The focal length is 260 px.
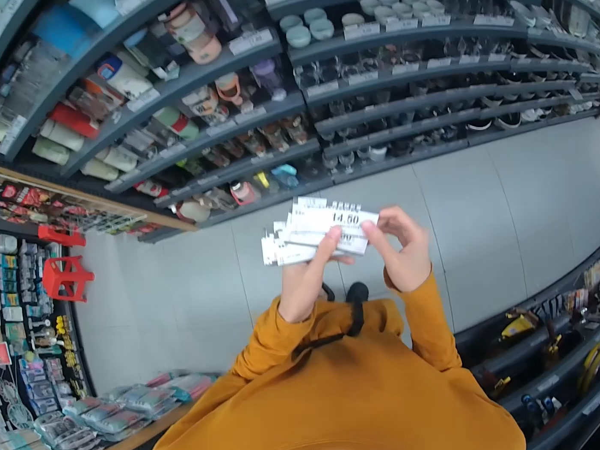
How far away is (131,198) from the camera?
3.939 ft

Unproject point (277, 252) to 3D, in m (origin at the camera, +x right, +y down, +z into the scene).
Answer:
(-0.025, 0.031, 0.294)

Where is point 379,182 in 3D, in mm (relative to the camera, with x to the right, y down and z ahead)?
(470, -247, 1482)

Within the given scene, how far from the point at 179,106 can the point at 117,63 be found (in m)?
0.26

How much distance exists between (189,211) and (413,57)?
51.83 inches

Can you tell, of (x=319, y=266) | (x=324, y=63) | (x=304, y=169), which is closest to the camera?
(x=319, y=266)

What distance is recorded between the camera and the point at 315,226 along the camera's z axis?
0.30 metres

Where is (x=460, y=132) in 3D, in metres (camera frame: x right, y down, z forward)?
(0.966, -0.535, 1.273)

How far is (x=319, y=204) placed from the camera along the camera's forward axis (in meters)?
0.29

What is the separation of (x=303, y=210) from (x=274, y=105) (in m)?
0.62

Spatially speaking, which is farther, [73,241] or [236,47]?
[73,241]

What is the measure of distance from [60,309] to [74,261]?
0.60m

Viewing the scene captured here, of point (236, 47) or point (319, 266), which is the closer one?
point (319, 266)

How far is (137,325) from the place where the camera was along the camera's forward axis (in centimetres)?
180.0

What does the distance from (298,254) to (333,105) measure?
77.9 cm

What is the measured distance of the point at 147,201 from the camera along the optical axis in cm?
123.1

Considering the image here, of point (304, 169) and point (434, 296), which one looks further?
point (304, 169)

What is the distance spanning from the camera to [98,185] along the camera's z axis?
86.1cm

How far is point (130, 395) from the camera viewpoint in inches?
36.75

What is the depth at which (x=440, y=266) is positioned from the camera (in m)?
1.37

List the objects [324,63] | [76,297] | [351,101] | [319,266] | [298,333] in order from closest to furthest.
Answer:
[319,266] < [298,333] < [324,63] < [351,101] < [76,297]

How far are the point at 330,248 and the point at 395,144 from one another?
117.9 centimetres

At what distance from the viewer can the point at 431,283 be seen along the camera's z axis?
0.970 ft
